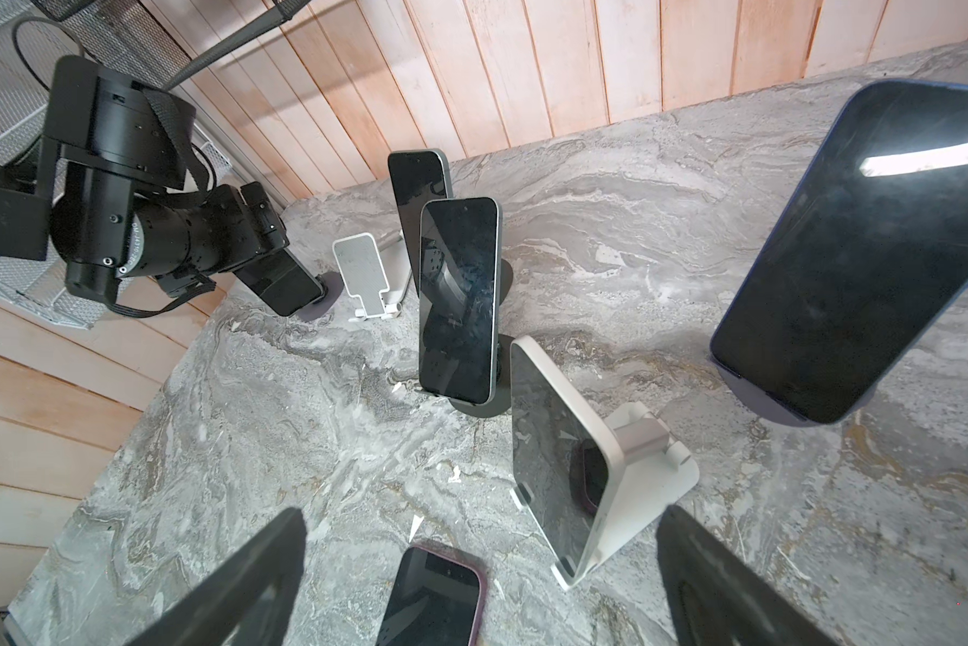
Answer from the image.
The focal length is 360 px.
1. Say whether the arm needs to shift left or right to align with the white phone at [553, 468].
right
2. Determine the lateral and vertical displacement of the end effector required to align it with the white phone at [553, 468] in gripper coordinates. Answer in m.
0.04 to the right, then 0.06 down
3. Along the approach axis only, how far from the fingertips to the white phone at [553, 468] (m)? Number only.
0.07
